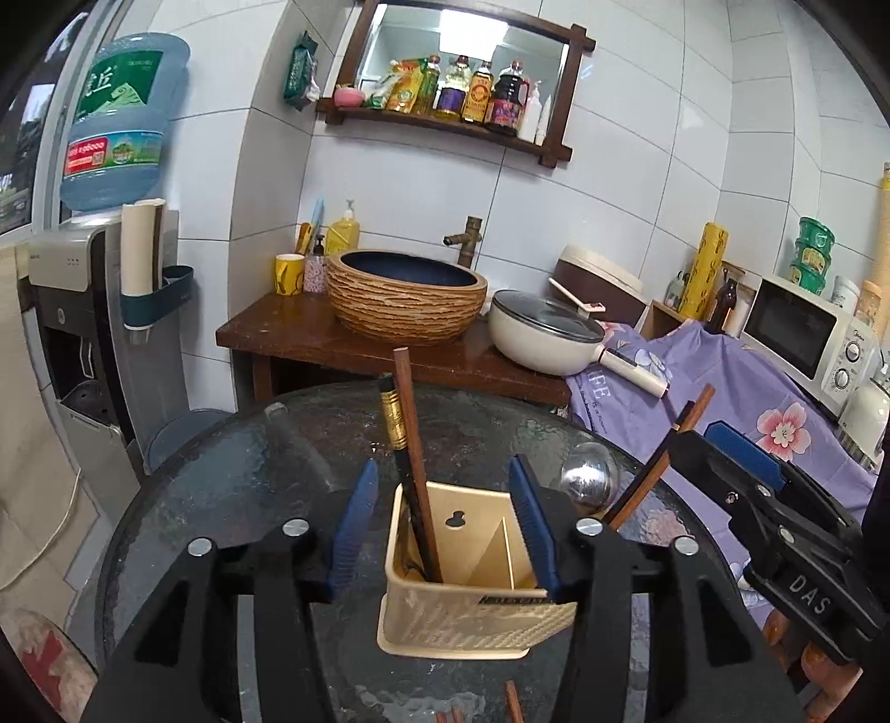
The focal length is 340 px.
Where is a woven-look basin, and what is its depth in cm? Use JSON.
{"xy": [406, 301], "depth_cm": 64.4}
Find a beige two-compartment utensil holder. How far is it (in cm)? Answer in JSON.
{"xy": [473, 612], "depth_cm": 15.3}
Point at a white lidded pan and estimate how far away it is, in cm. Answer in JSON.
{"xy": [545, 334], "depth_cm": 67.4}
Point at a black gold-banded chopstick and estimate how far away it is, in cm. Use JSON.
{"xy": [393, 417], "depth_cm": 17.8}
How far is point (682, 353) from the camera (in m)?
0.855
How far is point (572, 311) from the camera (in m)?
0.815
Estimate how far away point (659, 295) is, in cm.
110.3
